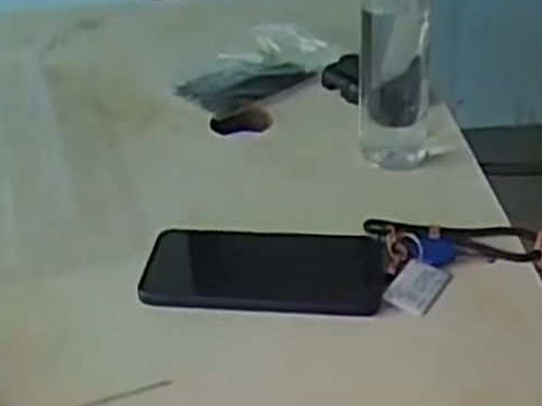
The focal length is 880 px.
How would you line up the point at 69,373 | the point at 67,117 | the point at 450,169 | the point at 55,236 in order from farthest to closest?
the point at 67,117
the point at 450,169
the point at 55,236
the point at 69,373

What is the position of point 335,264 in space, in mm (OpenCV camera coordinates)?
(47, 45, 646)

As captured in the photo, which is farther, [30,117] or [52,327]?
[30,117]

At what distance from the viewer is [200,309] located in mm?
597

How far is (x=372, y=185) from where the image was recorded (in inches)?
30.06

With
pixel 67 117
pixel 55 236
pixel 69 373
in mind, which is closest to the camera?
pixel 69 373

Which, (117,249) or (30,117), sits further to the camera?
(30,117)

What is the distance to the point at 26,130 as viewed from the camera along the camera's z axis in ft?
2.58

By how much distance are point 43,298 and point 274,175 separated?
0.24 meters

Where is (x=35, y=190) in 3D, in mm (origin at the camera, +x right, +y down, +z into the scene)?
(-191, -10, 710)

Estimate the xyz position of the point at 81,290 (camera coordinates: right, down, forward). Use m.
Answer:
(-0.135, 0.063, 0.626)

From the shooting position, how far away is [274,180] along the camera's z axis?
76.9cm

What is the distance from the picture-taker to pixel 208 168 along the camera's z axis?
783 mm

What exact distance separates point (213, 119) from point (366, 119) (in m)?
0.15

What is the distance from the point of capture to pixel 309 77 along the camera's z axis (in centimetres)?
90.0

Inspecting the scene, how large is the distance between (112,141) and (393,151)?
10.28 inches

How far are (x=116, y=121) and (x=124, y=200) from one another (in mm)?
109

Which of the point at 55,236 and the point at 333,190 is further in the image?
the point at 333,190

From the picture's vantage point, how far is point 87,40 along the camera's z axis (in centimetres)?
97.5

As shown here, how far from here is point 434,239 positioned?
64.4 centimetres

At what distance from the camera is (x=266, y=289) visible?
654 mm

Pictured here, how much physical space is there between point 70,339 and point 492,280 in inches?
11.42

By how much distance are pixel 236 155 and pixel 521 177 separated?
5.604ft
